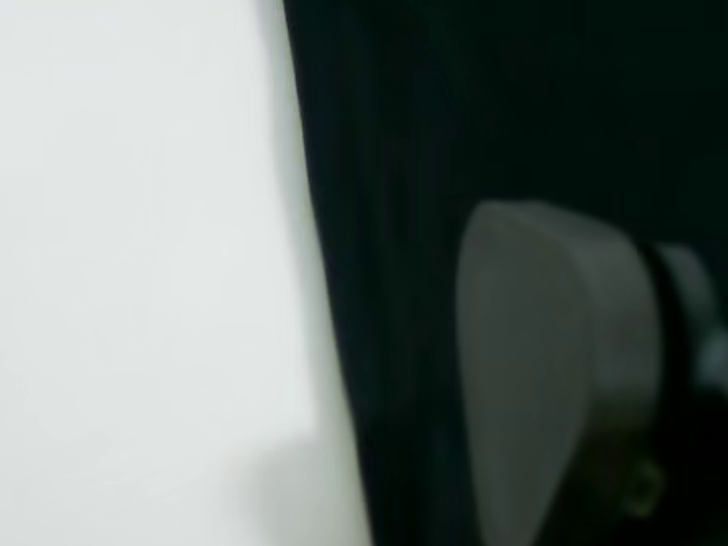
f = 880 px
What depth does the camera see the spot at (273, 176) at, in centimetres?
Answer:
22.3 centimetres
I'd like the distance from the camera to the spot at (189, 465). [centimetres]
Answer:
22.1 centimetres
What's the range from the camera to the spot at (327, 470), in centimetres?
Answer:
22.0 centimetres
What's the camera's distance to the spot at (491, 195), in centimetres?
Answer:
22.2 centimetres
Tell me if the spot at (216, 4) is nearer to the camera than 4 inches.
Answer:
No
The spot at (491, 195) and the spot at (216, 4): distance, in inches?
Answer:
3.3 inches
